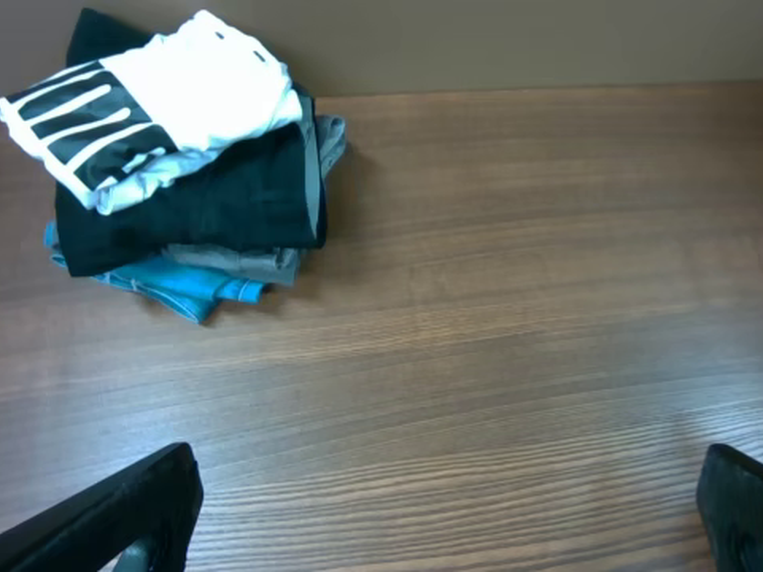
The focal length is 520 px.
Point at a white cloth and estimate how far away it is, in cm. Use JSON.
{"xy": [126, 121], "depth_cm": 45.1}
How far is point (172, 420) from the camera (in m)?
0.52
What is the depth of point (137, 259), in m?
0.53
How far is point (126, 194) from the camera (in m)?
0.46
